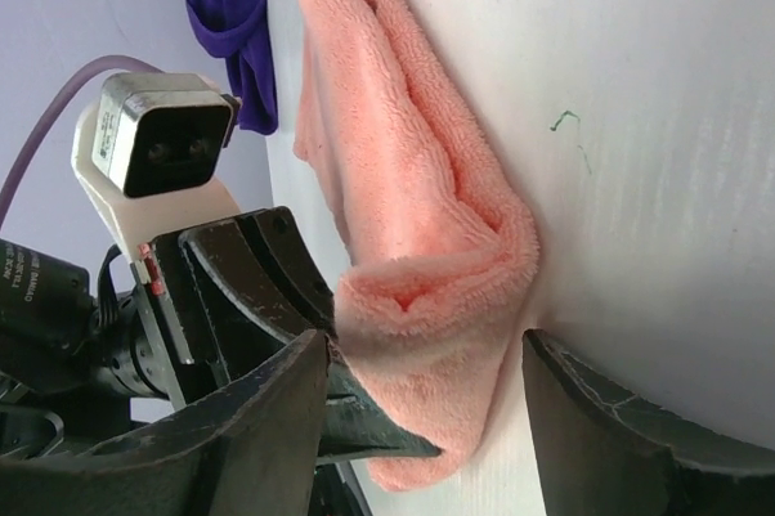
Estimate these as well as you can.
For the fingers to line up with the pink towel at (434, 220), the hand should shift 0.3 cm right.
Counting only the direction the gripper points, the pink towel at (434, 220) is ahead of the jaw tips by 3.2 cm.
